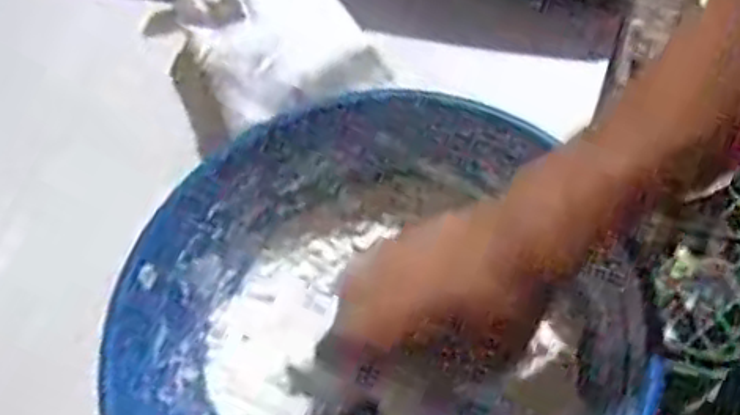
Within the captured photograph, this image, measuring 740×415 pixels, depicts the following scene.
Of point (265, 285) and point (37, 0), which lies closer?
point (265, 285)

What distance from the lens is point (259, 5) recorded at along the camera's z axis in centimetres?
55.7

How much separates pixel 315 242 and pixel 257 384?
8.5cm

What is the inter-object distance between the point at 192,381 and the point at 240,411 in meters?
0.04

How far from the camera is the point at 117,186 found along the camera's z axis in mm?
608

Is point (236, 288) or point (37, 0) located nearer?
point (236, 288)

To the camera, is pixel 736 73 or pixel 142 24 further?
pixel 142 24

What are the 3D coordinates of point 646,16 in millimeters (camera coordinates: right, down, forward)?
(216, -150, 707)

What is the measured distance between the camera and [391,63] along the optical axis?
578 millimetres

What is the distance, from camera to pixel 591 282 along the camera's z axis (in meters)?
0.49

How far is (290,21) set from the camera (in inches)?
22.07

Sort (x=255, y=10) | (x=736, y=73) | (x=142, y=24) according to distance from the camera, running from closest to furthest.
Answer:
1. (x=736, y=73)
2. (x=255, y=10)
3. (x=142, y=24)

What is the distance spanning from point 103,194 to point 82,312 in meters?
0.07

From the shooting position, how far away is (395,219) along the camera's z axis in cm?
53.8

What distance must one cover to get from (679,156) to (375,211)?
0.576 feet

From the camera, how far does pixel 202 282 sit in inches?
20.36

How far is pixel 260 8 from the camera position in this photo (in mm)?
557

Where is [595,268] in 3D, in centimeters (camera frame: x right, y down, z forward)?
(12.1, 3.3, 48.8)

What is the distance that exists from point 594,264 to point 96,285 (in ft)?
1.00

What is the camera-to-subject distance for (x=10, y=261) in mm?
608

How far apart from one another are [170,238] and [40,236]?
0.14 meters

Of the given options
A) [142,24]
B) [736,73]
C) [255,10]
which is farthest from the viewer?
[142,24]

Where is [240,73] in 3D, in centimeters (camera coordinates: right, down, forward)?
(-7.3, -7.7, 55.5)
